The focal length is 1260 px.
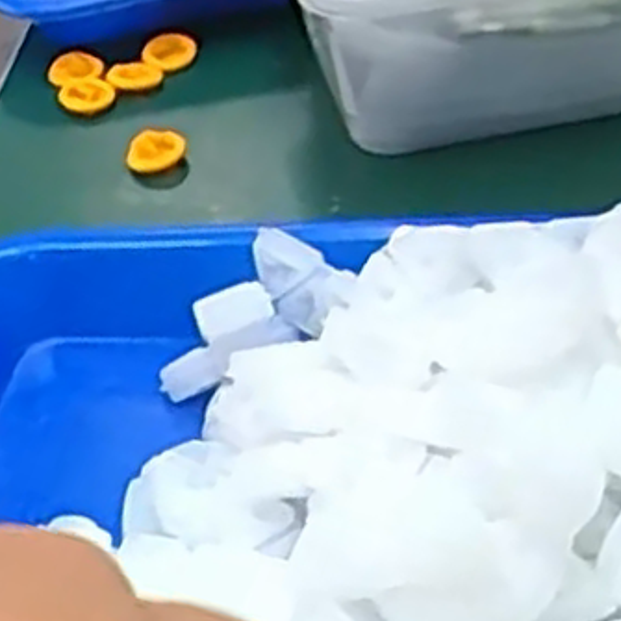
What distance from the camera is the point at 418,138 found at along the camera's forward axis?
40.7 cm

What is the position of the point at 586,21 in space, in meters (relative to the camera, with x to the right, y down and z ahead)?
(0.083, -0.087, 0.383)

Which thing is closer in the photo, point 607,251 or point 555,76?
point 607,251

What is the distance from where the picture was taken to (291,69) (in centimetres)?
45.3

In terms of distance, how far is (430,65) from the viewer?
1.259ft

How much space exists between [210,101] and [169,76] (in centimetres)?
1.9

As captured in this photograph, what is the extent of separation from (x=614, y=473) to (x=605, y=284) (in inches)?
1.64

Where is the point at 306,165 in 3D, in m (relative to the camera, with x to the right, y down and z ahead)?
(-0.001, -0.049, 0.424)

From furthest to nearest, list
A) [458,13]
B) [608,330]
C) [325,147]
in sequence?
[325,147] → [458,13] → [608,330]

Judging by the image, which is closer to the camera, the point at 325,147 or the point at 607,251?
the point at 607,251

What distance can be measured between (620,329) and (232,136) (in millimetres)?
212

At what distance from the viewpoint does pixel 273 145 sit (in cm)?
43.1

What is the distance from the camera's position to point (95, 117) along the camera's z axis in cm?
43.7

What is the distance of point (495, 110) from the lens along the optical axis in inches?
15.84

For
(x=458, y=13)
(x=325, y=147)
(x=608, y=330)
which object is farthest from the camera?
(x=325, y=147)

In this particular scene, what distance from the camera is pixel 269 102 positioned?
17.40 inches

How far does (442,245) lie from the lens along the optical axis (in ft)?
0.942

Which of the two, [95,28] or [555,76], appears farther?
[95,28]

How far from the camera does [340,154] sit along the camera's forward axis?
422 millimetres

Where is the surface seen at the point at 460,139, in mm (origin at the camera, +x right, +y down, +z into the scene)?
(48, -55, 411)

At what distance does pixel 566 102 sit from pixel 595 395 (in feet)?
0.596
